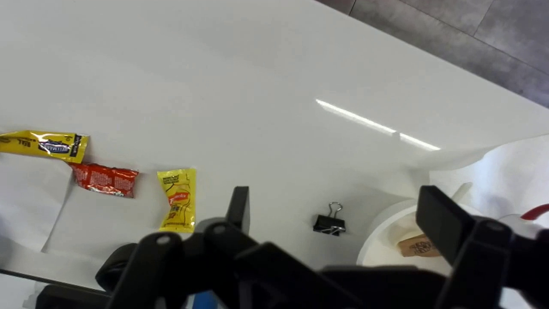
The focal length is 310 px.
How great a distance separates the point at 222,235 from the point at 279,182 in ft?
0.781

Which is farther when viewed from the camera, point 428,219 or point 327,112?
point 327,112

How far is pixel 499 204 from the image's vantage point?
380mm

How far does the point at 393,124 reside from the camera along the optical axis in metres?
0.333

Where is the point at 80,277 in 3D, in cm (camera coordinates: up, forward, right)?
(-14.4, 37.3, -23.2)

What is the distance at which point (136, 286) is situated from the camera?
87mm

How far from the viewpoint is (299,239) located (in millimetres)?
379

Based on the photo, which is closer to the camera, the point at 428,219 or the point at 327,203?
the point at 428,219

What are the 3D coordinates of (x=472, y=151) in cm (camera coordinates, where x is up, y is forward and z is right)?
(0.5, 35.1, 21.8)

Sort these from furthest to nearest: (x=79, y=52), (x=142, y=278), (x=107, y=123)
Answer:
(x=107, y=123) → (x=79, y=52) → (x=142, y=278)

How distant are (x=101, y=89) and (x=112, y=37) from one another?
49 mm

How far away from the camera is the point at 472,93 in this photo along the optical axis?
32.6cm

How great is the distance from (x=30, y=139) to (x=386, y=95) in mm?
349

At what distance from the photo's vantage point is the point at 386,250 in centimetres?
38.8

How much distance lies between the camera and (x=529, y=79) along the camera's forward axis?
4.011 feet

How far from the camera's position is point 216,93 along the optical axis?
307mm

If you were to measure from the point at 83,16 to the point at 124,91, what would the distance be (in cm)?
7.0
